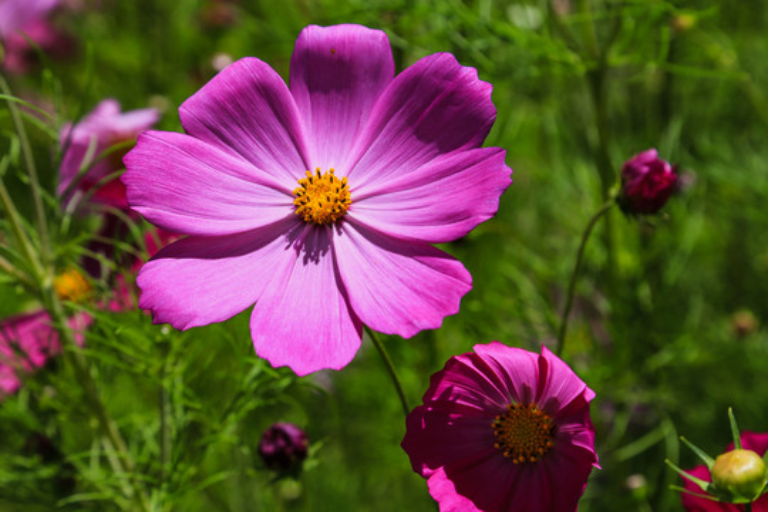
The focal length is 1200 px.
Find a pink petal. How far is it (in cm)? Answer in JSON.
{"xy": [199, 187], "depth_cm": 24.7}
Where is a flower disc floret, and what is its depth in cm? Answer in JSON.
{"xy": [322, 196], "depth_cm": 25.7}
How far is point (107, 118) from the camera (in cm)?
31.5
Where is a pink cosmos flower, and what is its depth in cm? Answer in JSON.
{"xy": [319, 196], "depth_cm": 25.7}
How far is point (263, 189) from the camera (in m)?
0.263
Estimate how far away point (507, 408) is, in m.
0.244
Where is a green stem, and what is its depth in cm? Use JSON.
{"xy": [576, 273], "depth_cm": 25.2}
